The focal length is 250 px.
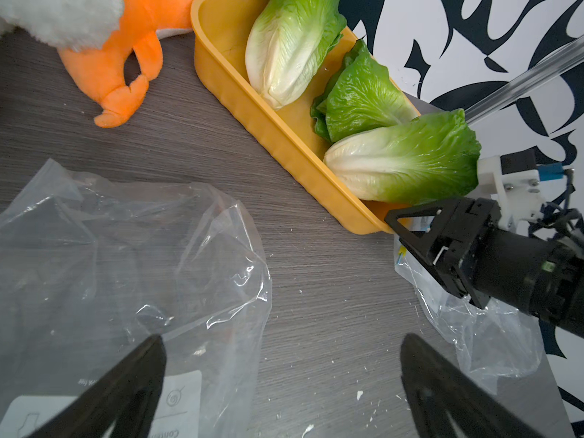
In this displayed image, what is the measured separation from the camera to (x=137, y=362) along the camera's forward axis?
0.256 feet

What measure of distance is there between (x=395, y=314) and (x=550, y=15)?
618 millimetres

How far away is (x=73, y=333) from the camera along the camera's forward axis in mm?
182

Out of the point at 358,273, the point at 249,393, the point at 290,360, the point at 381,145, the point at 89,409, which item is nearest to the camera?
the point at 89,409

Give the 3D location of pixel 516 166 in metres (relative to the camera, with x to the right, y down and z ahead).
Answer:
(0.214, -0.048, 0.245)

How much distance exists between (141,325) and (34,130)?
183 mm

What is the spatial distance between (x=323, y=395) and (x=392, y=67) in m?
0.593

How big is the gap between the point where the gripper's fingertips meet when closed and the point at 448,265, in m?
0.183

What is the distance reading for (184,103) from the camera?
0.910 feet

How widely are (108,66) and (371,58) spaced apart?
0.998 feet

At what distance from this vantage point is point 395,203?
0.320 m

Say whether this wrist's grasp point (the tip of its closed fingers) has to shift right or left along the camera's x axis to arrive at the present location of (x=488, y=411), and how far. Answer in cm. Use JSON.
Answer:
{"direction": "right", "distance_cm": 5.4}

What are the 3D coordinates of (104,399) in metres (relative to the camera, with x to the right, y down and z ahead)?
(-0.050, 0.045, 0.064)

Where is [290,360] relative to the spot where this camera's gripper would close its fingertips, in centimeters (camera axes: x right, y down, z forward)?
(0.3, 9.4, 17.0)

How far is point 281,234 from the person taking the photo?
0.302m

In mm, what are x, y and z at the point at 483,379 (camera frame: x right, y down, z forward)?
(295, 232, 404)

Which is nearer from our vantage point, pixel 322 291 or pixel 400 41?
pixel 322 291

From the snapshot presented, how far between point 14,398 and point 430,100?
85.7 cm

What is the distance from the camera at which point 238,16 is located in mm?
308

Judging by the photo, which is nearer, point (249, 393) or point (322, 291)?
point (249, 393)

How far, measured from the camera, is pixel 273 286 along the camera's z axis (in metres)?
0.280

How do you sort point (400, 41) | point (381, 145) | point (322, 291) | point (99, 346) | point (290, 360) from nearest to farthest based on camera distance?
1. point (99, 346)
2. point (290, 360)
3. point (381, 145)
4. point (322, 291)
5. point (400, 41)

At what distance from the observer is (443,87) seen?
62.7 cm

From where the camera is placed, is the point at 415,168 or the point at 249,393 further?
the point at 415,168

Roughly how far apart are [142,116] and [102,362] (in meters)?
0.217

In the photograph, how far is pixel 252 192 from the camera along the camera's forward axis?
11.61 inches

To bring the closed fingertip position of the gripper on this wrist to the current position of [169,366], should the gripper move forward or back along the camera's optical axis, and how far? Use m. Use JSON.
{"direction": "forward", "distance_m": 0.113}
